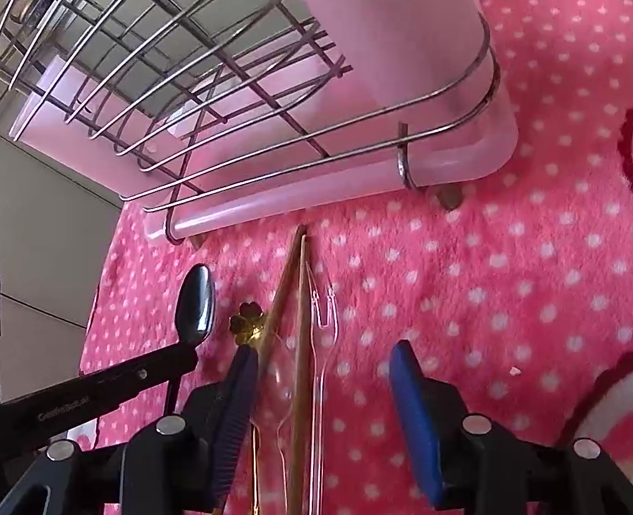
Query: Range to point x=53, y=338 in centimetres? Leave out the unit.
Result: 75.4
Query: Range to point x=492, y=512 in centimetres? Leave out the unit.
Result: 5.1
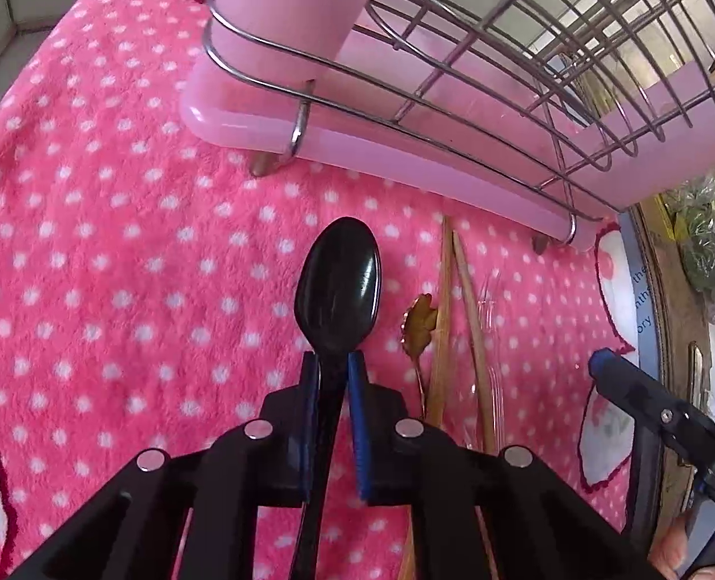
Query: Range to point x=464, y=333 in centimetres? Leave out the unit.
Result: 17.5
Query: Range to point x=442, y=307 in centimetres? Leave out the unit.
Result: 16.9
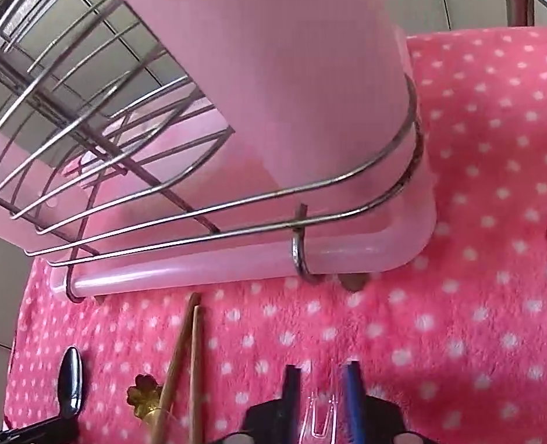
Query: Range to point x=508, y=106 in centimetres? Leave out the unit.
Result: 15.7
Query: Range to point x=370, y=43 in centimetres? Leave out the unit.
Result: 7.8
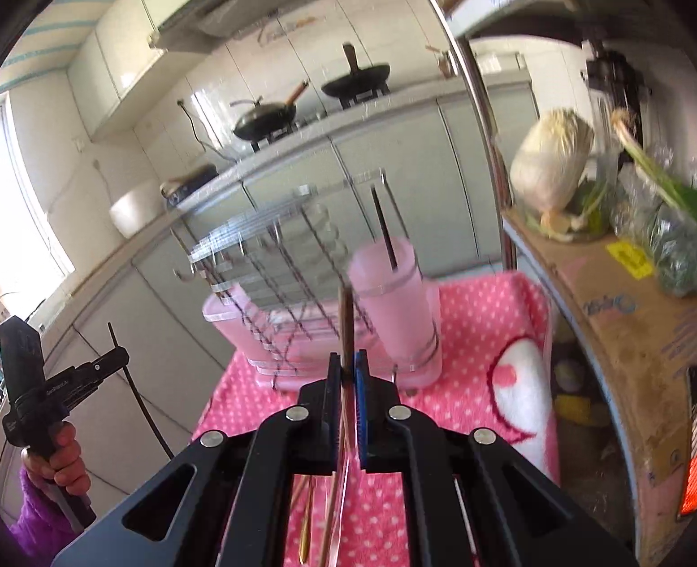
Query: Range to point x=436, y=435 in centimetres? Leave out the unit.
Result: 6.6
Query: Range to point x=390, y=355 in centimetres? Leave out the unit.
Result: 28.5
